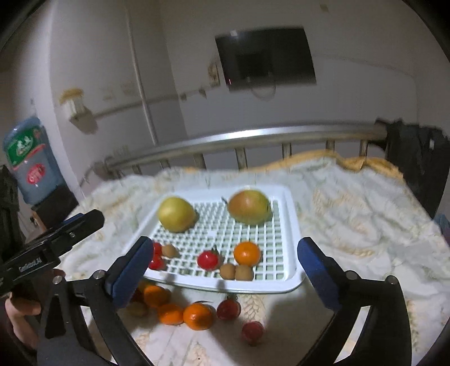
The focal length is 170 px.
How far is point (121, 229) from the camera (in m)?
0.389
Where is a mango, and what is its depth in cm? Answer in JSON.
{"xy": [248, 207], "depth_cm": 29.8}
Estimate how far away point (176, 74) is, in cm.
131.8
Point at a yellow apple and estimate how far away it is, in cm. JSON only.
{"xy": [176, 214], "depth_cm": 31.9}
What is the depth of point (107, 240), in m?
0.357
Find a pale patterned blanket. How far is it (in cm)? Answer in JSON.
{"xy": [366, 220], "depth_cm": 25.3}
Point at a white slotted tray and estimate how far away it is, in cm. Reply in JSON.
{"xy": [290, 228], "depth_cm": 27.7}
